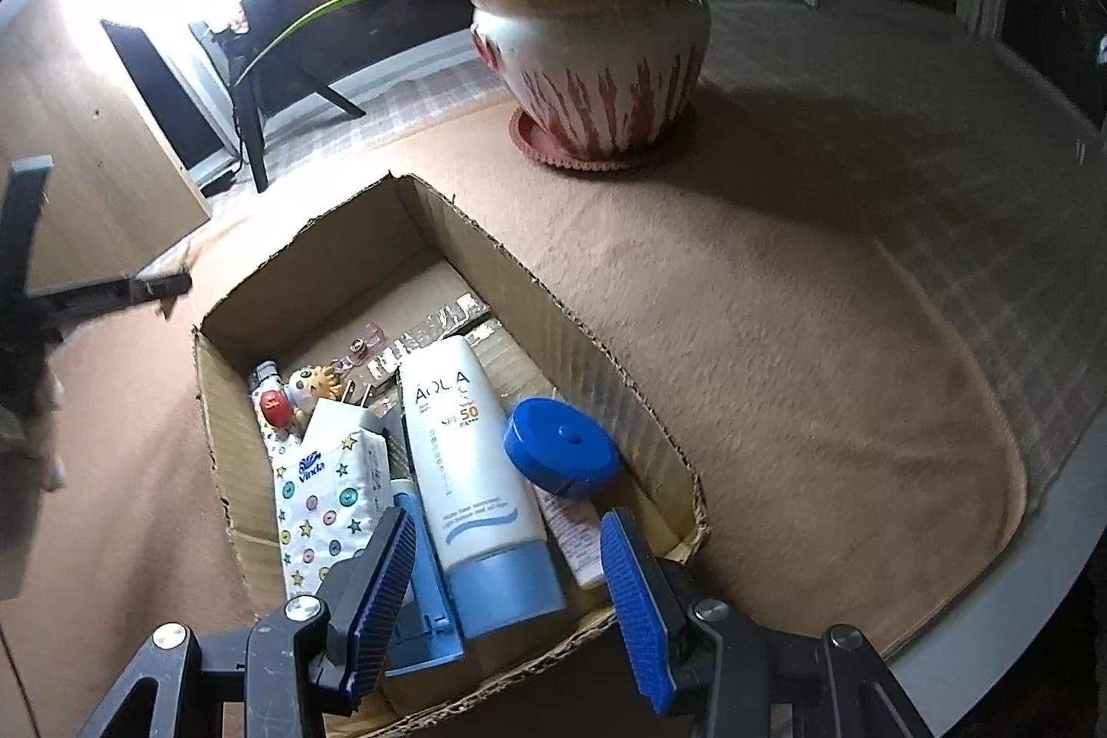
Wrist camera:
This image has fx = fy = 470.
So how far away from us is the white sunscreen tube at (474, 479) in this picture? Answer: About 7.5 in.
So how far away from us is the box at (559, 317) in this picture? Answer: About 7.5 in.
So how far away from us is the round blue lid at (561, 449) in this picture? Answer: About 7.2 in.
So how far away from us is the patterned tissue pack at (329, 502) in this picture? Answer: About 7.0 in.
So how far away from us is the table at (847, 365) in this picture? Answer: About 8.1 in.
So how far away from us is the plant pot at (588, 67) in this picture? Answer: About 8.6 in.
